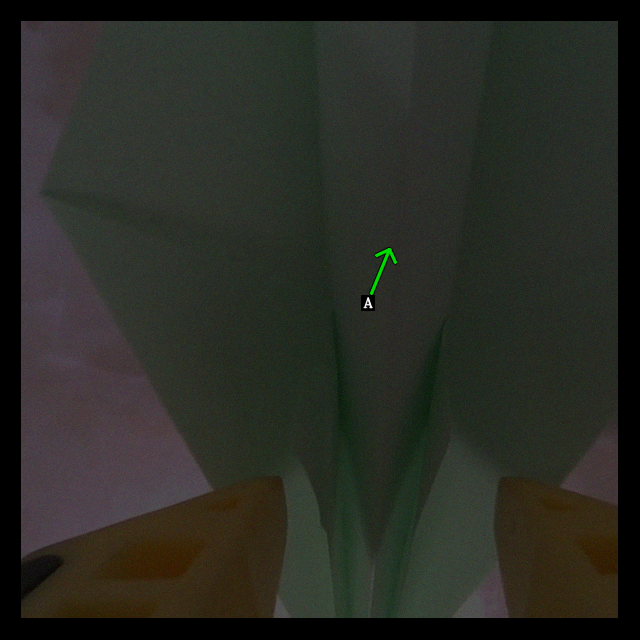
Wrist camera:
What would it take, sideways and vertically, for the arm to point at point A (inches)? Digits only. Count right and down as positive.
(0.0, -1.5)

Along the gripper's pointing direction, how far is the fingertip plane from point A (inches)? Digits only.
1.0

